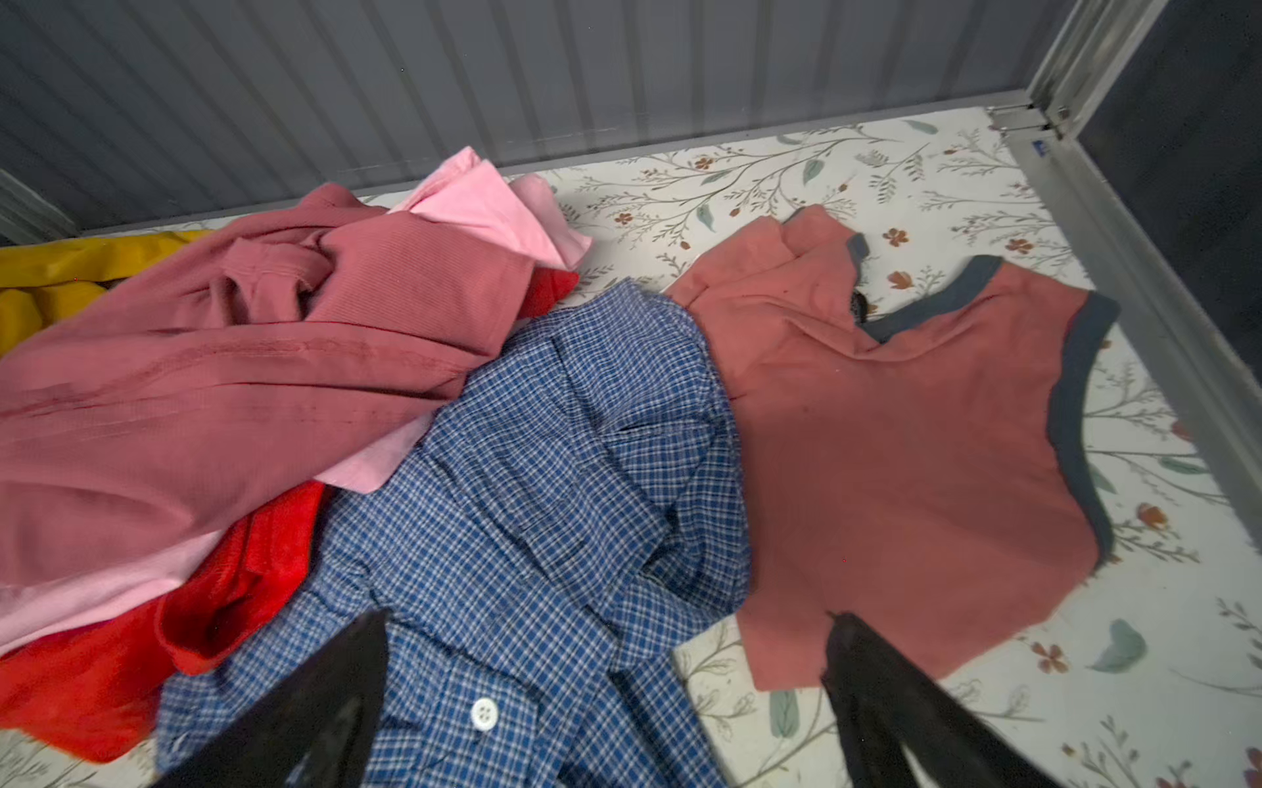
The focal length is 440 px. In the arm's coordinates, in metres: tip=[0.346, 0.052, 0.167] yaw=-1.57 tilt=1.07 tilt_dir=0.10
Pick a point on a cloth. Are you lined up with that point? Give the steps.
Cloth: at (549, 548)
Going straight down, the gripper lands at: (660, 671)
Offset right in the picture ~ -0.053 m
Offset up in the picture ~ 0.052 m
Picture right, in the arm's axes = (cos(yaw), sin(yaw)) = (cos(-1.57), sin(-1.57)) = (0.001, -1.000)
Picture up, in the arm's axes = (-sin(yaw), cos(yaw)) = (1.000, 0.001)
Move = offset right * picture right + offset up * picture up = -0.053 * (0.001, -1.000) + 0.052 * (1.000, 0.001) = (0.052, 0.053) m
Goal = tip + move = (0.346, 0.052) + (0.052, 0.053) = (0.398, 0.105) m
Length of the move = sqrt(0.052**2 + 0.053**2) = 0.074 m
Lined up (within 0.02 m)? 0.074 >= 0.02, so no
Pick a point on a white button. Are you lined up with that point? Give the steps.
White button: at (484, 712)
Going straight down, the gripper lands at: (660, 671)
Offset right in the picture ~ -0.081 m
Offset up in the picture ~ -0.015 m
Picture right, in the arm's axes = (cos(yaw), sin(yaw)) = (cos(-1.57), sin(-1.57)) = (0.001, -1.000)
Picture up, in the arm's axes = (-sin(yaw), cos(yaw)) = (1.000, 0.001)
Move = offset right * picture right + offset up * picture up = -0.081 * (0.001, -1.000) + (-0.015) * (1.000, 0.001) = (-0.015, 0.081) m
Goal = tip + move = (0.346, 0.052) + (-0.015, 0.081) = (0.331, 0.133) m
Length of the move = sqrt((-0.015)**2 + 0.081**2) = 0.082 m
Lined up (within 0.02 m)? 0.082 >= 0.02, so no
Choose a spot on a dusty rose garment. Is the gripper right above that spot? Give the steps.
Dusty rose garment: at (313, 326)
Going straight down, the gripper lands at: (660, 671)
Offset right in the picture ~ -0.167 m
Offset up in the picture ~ 0.146 m
Picture right, in the arm's axes = (cos(yaw), sin(yaw)) = (cos(-1.57), sin(-1.57)) = (0.001, -1.000)
Picture up, in the arm's axes = (-sin(yaw), cos(yaw)) = (1.000, 0.001)
Move = offset right * picture right + offset up * picture up = -0.167 * (0.001, -1.000) + 0.146 * (1.000, 0.001) = (0.146, 0.167) m
Goal = tip + move = (0.346, 0.052) + (0.146, 0.167) = (0.492, 0.219) m
Length of the move = sqrt(0.146**2 + 0.167**2) = 0.222 m
Lined up (within 0.02 m)? 0.222 >= 0.02, so no
